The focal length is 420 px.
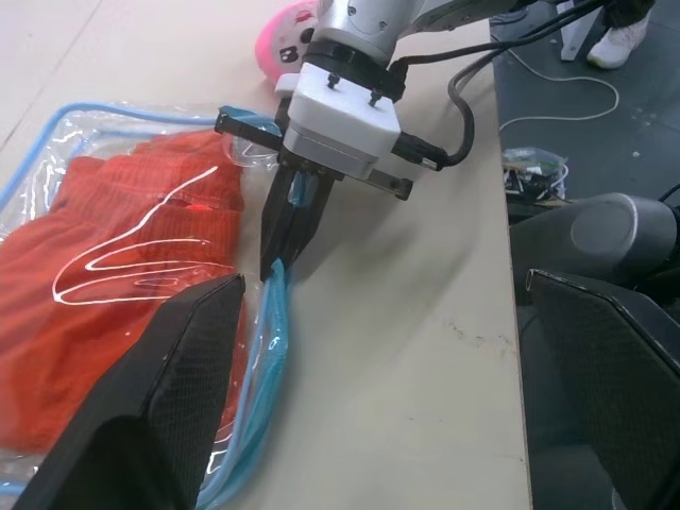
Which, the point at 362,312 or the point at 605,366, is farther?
the point at 362,312

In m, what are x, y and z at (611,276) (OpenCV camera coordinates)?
(0.243, 0.018, 0.371)

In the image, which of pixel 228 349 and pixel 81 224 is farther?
pixel 81 224

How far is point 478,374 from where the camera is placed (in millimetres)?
235

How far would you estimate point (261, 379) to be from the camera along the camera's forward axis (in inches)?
8.93

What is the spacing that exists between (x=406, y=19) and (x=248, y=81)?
180 mm

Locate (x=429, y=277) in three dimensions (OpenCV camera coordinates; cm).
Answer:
(5.6, 1.3, 26.4)

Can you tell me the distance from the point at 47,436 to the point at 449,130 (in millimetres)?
316

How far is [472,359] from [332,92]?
0.163 meters

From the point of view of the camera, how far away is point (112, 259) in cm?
23.7

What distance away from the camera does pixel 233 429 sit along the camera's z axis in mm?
214

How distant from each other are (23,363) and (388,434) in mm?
189

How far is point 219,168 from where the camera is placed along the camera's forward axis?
0.913ft

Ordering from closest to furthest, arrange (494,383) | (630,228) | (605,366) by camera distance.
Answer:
(605,366) → (494,383) → (630,228)

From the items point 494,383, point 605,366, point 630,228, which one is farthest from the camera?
point 630,228

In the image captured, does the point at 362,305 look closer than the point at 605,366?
No

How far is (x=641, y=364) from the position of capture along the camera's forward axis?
0.213 feet

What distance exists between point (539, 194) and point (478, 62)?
0.856 m

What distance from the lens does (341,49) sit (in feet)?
0.708

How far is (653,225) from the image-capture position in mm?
353

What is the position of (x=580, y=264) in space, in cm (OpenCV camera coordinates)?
(22.2, 0.7, 38.3)

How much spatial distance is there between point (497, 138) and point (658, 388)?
0.286 meters

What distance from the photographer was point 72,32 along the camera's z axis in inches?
17.07
